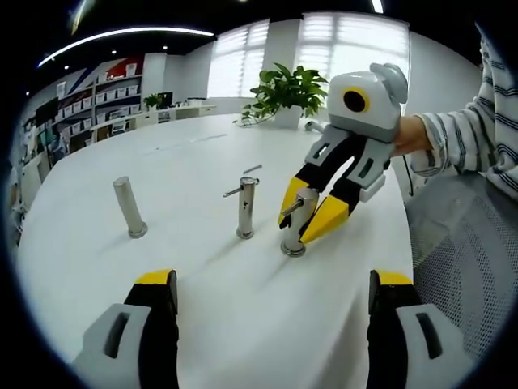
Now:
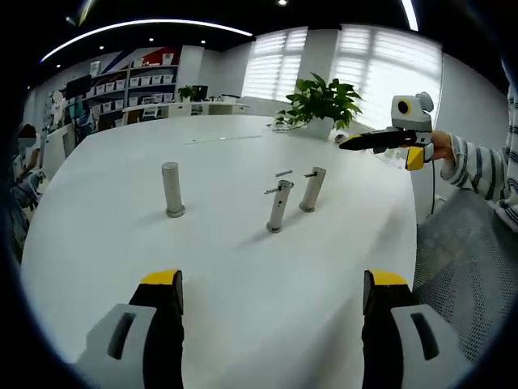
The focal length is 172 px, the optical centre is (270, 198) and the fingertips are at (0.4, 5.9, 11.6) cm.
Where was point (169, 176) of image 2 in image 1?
[122, 192]
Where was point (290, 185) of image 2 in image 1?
[254, 182]
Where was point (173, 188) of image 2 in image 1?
[128, 205]
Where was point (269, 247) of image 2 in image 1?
[241, 258]
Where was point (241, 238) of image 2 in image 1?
[209, 252]
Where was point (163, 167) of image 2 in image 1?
[114, 184]
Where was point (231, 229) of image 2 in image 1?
[197, 243]
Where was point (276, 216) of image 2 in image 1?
[244, 220]
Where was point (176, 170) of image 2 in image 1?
[128, 185]
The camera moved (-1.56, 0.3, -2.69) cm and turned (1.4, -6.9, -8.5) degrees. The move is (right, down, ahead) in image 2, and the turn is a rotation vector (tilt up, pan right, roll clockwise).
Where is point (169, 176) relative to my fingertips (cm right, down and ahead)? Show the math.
Match in image 1: (122, 192)
Lens distortion: too large to triangulate
Depth by eye ≈ 16.3 cm
Right of the camera ≈ -10.9 cm
Down from the camera ≈ -2.4 cm
From the fingertips = (right, down, depth) − fingertips = (-10.9, -2.4, 16.3) − (0.4, 5.9, 11.6) = (-11.3, -8.3, 4.7) cm
Would the fingertips close on that exact spot? no
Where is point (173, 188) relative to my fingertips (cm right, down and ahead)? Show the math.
Match in image 1: (128, 205)
Lens distortion: too large to triangulate
Depth by eye ≈ 17.3 cm
Right of the camera ≈ -11.0 cm
Down from the camera ≈ -1.1 cm
From the fingertips = (right, down, depth) − fingertips = (-11.0, -1.1, 17.3) − (0.4, 5.9, 11.6) = (-11.4, -7.0, 5.7) cm
Would the fingertips close on that exact spot? no
